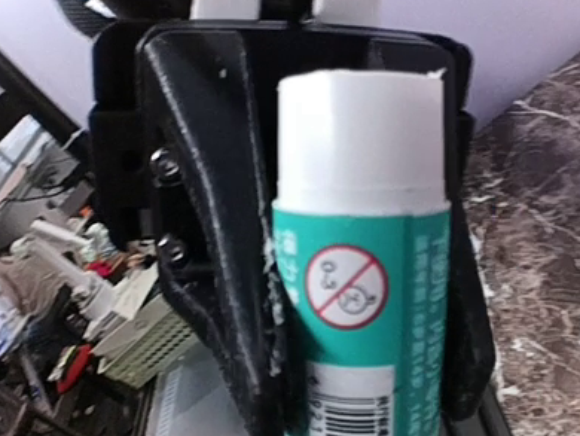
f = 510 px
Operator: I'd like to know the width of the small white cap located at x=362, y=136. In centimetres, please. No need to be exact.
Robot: 2
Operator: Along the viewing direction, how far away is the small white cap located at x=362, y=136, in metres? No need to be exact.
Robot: 0.06
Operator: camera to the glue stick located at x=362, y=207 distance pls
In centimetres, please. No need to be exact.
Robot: 6
